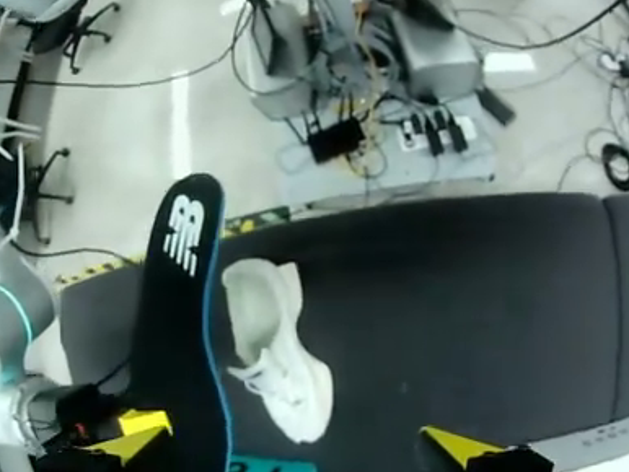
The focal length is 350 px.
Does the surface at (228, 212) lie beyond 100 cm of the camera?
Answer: yep
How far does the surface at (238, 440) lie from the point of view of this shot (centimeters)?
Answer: about 52.7 cm
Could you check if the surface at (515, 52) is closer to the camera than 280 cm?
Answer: yep
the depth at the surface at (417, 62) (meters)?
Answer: about 0.956 m
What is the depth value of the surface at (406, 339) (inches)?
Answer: about 18.6 in
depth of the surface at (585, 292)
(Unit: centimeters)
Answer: about 40.0 cm
